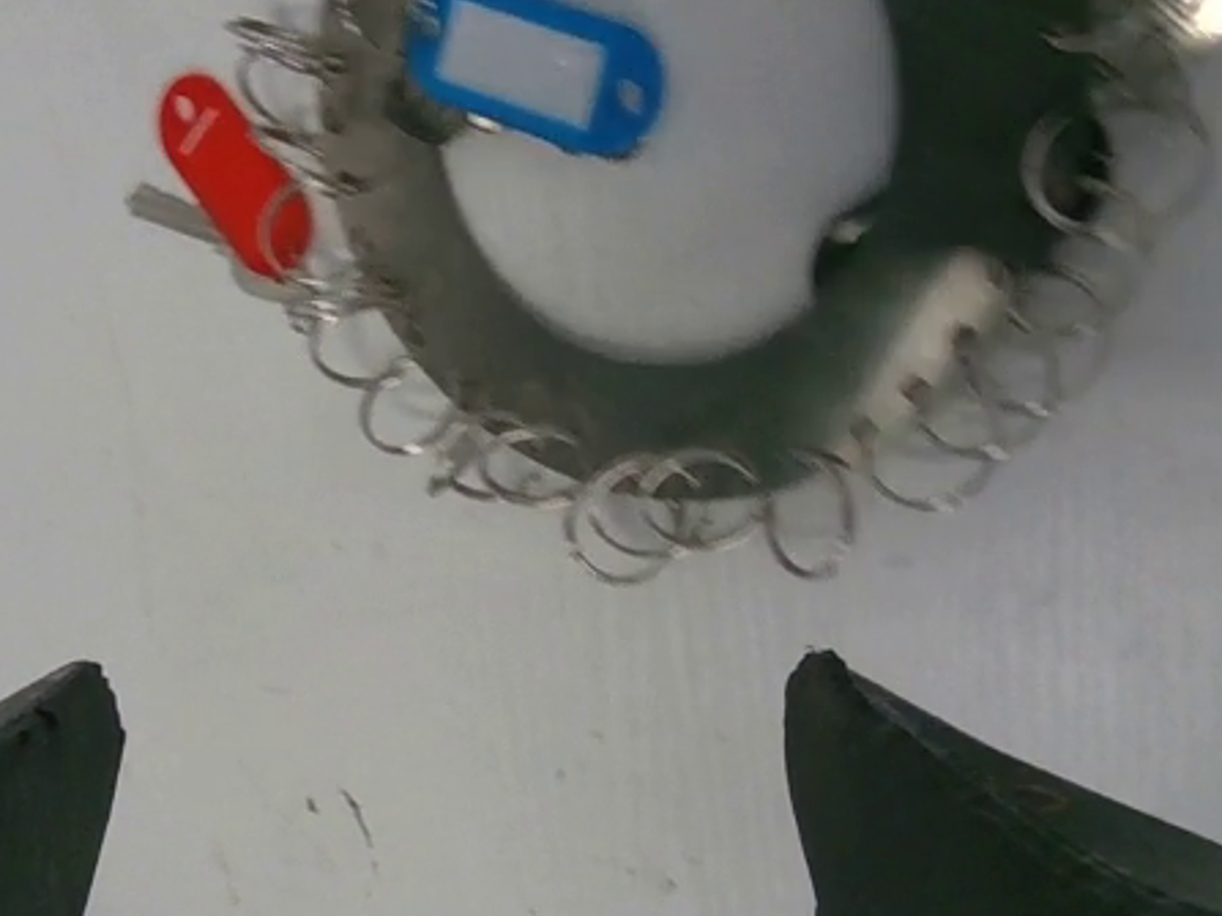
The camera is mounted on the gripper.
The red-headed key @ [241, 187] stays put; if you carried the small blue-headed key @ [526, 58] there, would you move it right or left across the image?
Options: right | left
left
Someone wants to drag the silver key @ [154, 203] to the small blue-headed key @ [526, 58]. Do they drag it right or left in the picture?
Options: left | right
right
